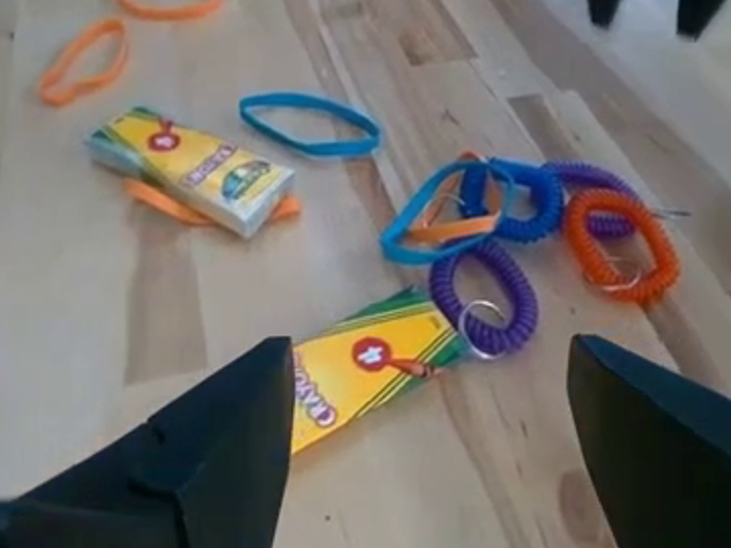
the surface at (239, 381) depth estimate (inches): 3.4
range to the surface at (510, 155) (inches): 13.4
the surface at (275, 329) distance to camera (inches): 10.6
